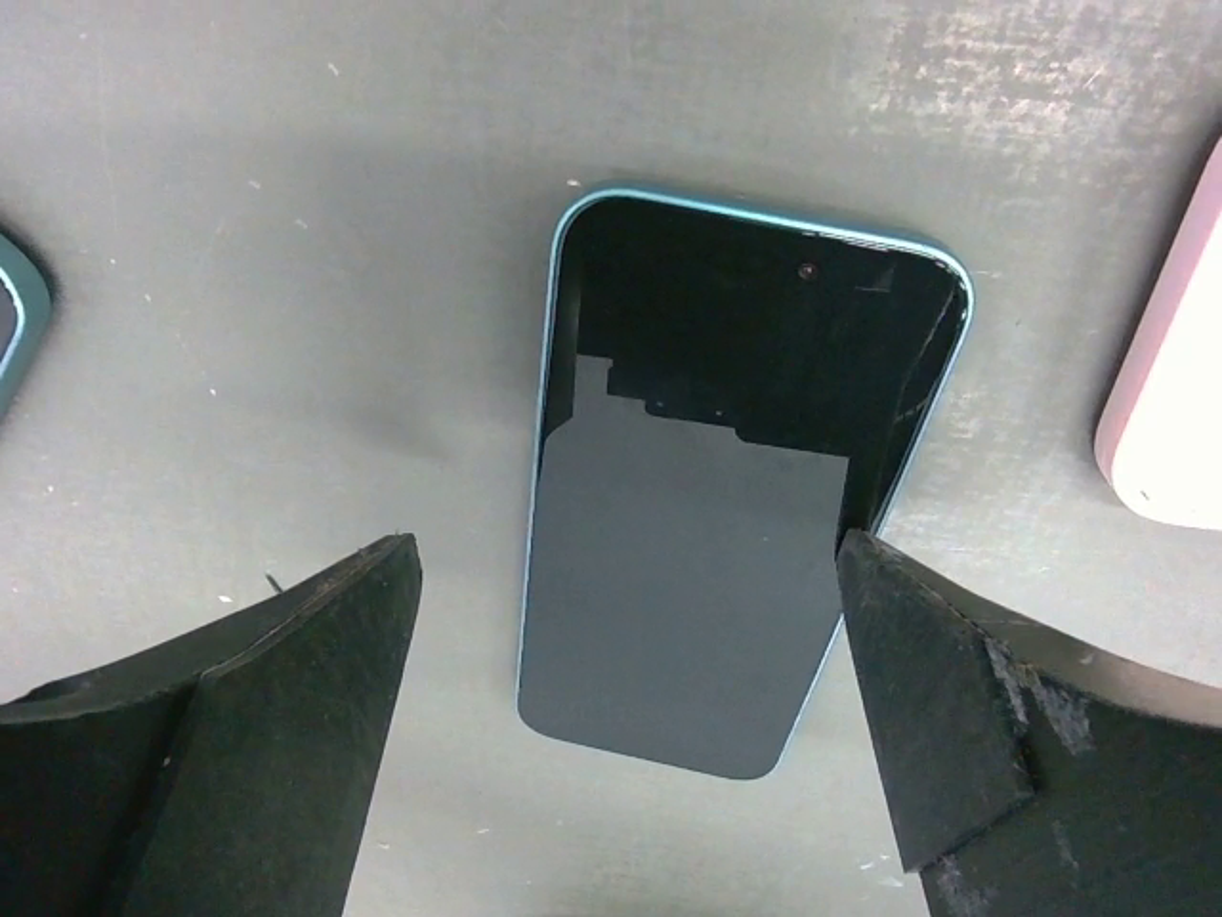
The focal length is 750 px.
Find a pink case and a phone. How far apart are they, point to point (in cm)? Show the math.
Pink case: pixel (1159, 428), depth ≈ 13.0 cm
Phone: pixel (745, 367), depth ≈ 13.6 cm
Gap across the image ≈ 7.3 cm
Depth gap = 13.6 - 13.0 = 0.6 cm
Straight-line distance = √(gap across the image² + depth gap²) = √(7.3² + 0.6²) = 7.3 cm
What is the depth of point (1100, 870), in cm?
6.8
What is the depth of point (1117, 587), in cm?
15.6
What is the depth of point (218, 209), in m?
0.14
